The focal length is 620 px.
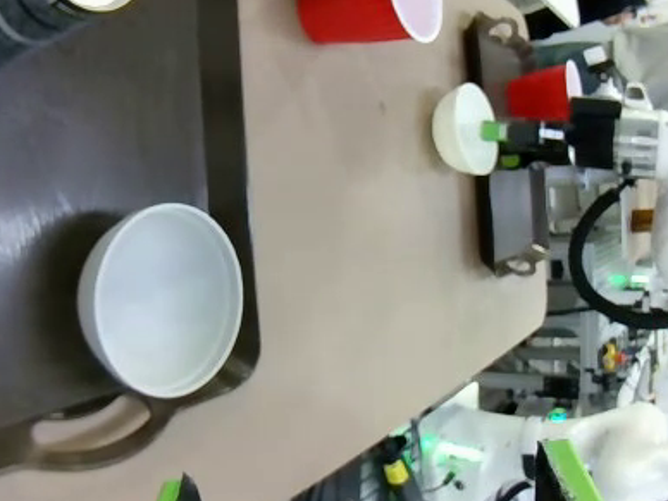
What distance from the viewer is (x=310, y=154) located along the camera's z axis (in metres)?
0.57

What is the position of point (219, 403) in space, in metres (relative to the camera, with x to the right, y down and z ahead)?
(-0.092, 0.123, 0.486)

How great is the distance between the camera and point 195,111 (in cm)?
45.7

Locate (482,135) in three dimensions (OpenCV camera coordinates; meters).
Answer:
(0.195, -0.150, 0.793)

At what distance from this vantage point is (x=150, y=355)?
383 mm

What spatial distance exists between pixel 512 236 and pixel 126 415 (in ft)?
2.32

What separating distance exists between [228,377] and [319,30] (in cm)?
32.0

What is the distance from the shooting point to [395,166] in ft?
2.36

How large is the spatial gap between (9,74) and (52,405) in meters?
0.20

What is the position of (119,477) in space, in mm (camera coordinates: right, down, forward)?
(-152, 162, 407)

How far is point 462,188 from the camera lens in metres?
0.90

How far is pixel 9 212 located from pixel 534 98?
2.668ft

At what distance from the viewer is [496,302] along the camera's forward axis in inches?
38.97

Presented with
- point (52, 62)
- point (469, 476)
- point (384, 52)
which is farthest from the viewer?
point (469, 476)

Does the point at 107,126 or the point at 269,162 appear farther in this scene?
the point at 269,162

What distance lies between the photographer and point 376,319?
68.0 cm

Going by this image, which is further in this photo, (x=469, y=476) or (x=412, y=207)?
(x=469, y=476)

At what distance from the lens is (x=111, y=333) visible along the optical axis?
14.26 inches

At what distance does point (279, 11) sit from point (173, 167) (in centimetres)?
19.6

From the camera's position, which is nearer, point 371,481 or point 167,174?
point 167,174

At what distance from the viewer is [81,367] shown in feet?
1.22

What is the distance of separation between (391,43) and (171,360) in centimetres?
48.7

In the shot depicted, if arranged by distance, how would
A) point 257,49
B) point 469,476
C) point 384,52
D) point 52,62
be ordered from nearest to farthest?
point 52,62 < point 257,49 < point 384,52 < point 469,476
